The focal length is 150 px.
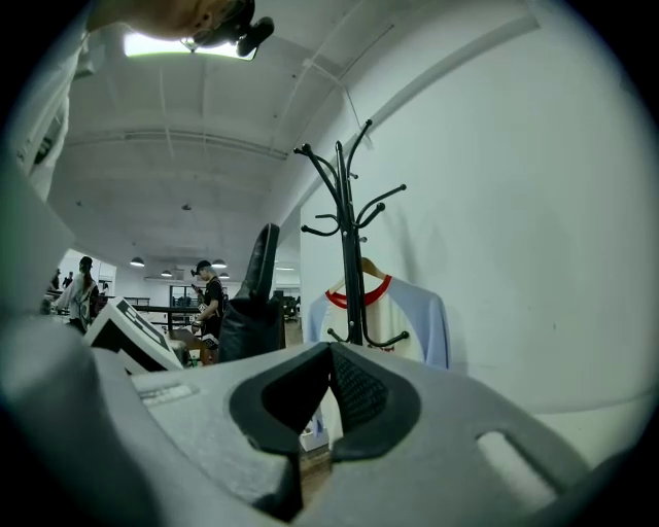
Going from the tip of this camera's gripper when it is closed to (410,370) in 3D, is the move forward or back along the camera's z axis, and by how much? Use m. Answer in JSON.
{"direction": "back", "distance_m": 0.037}

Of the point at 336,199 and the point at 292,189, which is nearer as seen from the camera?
the point at 336,199

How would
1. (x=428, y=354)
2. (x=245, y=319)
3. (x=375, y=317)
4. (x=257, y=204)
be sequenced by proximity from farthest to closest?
(x=257, y=204) > (x=375, y=317) > (x=428, y=354) > (x=245, y=319)

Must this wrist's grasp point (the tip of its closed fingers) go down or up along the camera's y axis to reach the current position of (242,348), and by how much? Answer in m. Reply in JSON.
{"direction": "down", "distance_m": 0.033}

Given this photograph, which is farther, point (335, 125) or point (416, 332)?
point (335, 125)

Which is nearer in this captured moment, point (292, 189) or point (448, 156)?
point (448, 156)

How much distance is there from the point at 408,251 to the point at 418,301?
280mm

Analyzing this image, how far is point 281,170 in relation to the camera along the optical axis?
2.522m

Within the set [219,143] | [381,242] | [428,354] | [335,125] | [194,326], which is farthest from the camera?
[219,143]

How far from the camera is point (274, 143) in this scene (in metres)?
1.999

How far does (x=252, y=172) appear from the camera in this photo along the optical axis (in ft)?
8.767

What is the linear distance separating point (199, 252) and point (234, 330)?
7079 millimetres

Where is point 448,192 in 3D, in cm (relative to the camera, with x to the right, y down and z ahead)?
(43.5, -25.7, 46.0)

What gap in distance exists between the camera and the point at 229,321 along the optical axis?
0.456 ft

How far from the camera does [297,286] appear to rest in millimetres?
5678

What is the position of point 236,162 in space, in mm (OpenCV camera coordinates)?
(-1735, -1882, 2341)

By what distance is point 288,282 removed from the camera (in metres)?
5.590

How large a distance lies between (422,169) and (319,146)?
4.057 ft

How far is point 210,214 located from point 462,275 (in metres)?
4.919

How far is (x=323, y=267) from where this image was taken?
47.14 inches

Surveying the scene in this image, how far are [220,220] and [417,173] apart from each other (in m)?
4.824

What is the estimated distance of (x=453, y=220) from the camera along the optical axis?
44.9 cm

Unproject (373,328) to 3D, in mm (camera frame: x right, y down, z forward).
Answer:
(128, 193, 426)

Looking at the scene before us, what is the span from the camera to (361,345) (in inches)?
15.31

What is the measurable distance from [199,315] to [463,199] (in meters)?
2.447

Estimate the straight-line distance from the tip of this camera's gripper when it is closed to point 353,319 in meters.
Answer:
0.313

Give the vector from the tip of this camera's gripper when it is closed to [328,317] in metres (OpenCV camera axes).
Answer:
(0.005, 0.138, 0.419)
